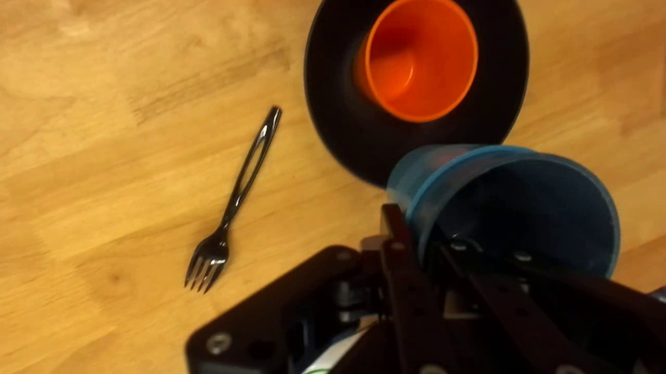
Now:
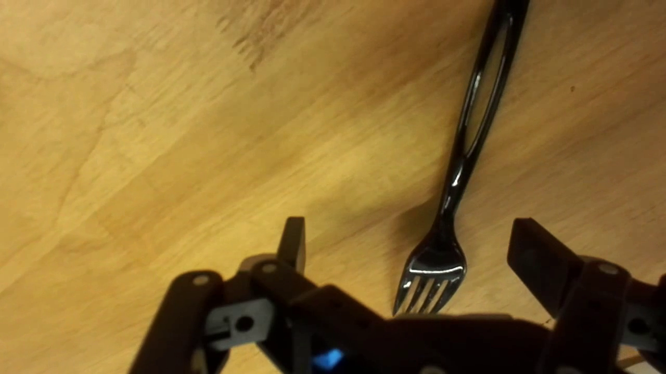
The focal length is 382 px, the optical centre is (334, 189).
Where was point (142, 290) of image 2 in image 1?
[16, 237]
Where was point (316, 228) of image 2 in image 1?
[151, 219]
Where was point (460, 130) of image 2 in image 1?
[238, 182]
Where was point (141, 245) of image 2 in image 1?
[30, 206]
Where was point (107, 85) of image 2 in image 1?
[51, 110]
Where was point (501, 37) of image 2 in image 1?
[262, 144]
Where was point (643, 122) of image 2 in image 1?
[324, 200]
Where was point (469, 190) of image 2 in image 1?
[239, 216]
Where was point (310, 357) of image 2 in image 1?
on the gripper
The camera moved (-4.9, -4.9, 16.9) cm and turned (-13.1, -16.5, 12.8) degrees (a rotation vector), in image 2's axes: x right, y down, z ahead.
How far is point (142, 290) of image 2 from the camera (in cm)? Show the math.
Same point in image 1: (16, 237)
Lens distortion: small
Corrected for the turn = (16, 237) rotated by (13.1, 16.5, -12.8) degrees = (179, 195)
Parallax in y = 195 - 290 = -95 px
Pixels from centre = 195 - 189 = 6 px
Depth = (focal length * move down - pixels from centre * move ahead) / parallax = (382 * (-4.9) - 6 * 16.9) / (-95) = (-1871.8 - 101.4) / (-95) = -1973.2 / (-95) = 20.8 cm
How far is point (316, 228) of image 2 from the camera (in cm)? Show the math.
Same point in image 1: (151, 219)
Lens distortion: small
Corrected for the turn = (151, 219) rotated by (13.1, 16.5, -12.8) degrees = (273, 157)
Parallax in y = 157 - 228 = -71 px
Pixels from centre = 157 - 189 = -32 px
Depth = (focal length * move down - pixels from centre * move ahead) / parallax = (382 * (-4.9) - (-32) * 16.9) / (-71) = (-1871.8 - (-540.8)) / (-71) = -1331 / (-71) = 18.7 cm
